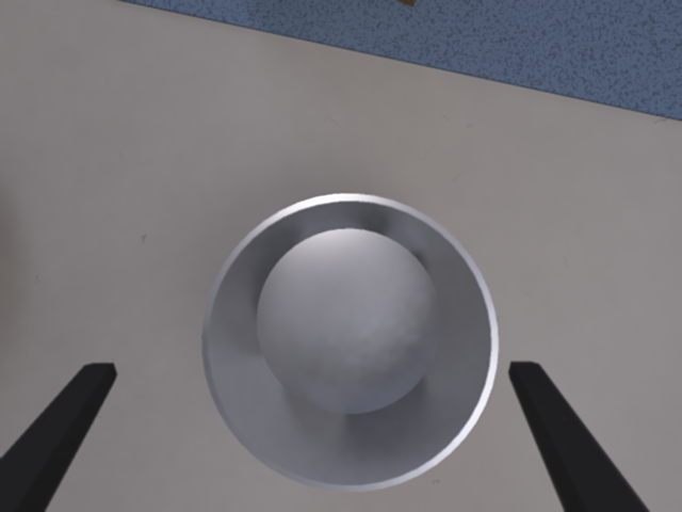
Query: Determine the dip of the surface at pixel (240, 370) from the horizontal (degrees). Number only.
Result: 86
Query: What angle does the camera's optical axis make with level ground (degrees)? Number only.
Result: 89
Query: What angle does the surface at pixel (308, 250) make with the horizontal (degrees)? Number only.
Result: 0
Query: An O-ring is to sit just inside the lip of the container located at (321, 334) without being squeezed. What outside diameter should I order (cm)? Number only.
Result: 8.8
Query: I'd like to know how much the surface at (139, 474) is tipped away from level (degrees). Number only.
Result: 0
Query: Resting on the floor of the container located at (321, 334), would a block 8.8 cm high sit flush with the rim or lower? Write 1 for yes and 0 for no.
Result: 0
